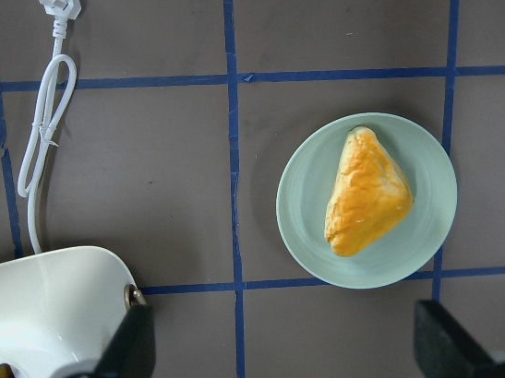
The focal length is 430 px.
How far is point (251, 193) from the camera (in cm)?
47.7
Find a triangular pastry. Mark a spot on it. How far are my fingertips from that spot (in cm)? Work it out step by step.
Where the fingertips would meet: at (281, 314), depth: about 16.0 cm
Triangular pastry: at (367, 192), depth: about 43.2 cm
Ahead = object depth - fingertip depth = 43.2 - 16.0 = 27.2 cm
Right of the fingertips: about 10.6 cm
Down from the fingertips: about -2.1 cm
Straight-line distance = sqrt(ahead^2 + right^2 + down^2) = sqrt(27.2^2 + 10.6^2 + (-2.1)^2) = 29.3 cm
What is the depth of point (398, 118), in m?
0.44
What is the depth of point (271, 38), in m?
0.44
